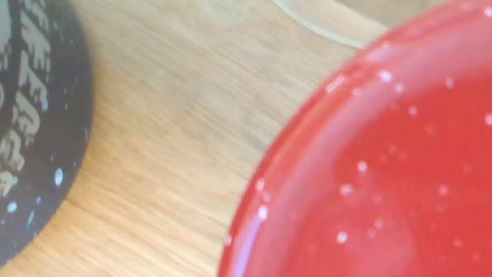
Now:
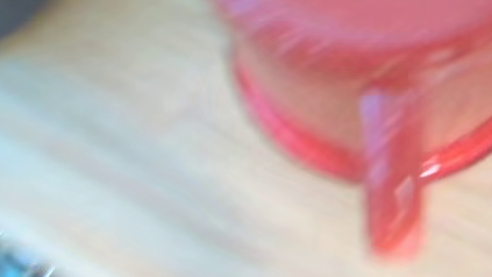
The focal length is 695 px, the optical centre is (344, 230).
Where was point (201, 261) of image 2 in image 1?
out of view
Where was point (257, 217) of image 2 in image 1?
out of view
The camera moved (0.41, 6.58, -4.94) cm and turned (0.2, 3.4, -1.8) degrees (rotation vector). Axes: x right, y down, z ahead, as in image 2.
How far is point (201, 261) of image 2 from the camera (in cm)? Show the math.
Match in image 1: out of view, so can't triangulate
Depth by eye ≈ 20.2 cm
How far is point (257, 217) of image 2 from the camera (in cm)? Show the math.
Match in image 1: out of view, so can't triangulate
Depth by eye ≈ 20.3 cm
